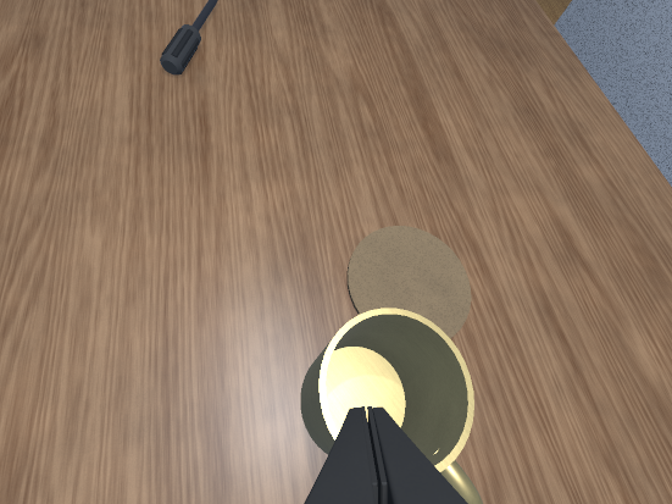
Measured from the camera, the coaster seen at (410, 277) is 0.274 metres away.
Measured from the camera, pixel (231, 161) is 0.295 metres away.
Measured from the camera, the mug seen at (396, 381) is 0.238 metres away.
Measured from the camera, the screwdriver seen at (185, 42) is 0.320 metres away.
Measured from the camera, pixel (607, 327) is 0.293 metres away.
